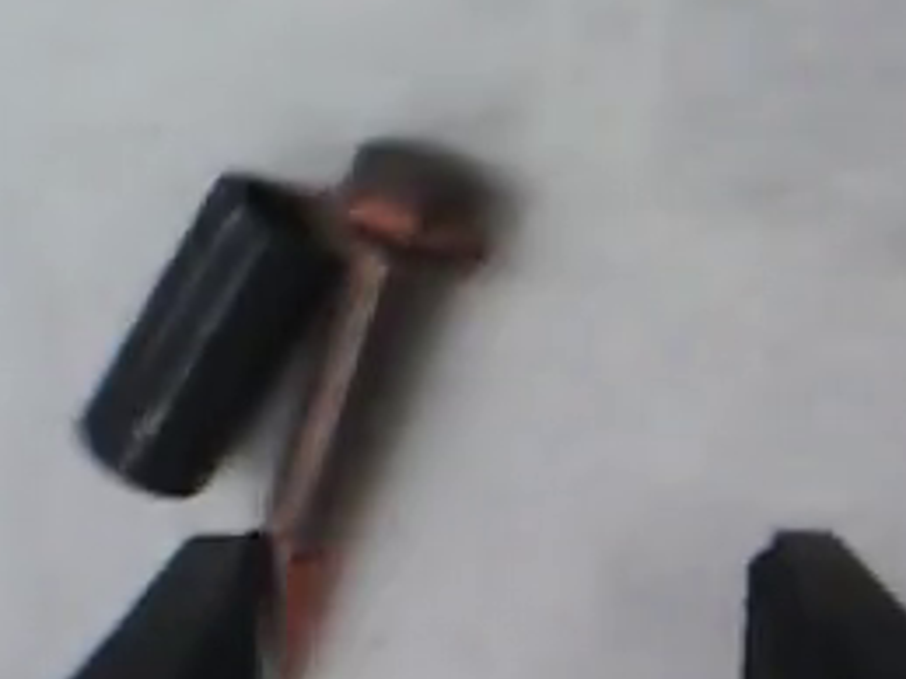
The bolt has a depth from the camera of 20.0 centimeters.
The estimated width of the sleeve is 1.8 centimeters.
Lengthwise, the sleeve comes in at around 4.0 centimeters.
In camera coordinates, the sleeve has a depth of 19.8 centimeters.
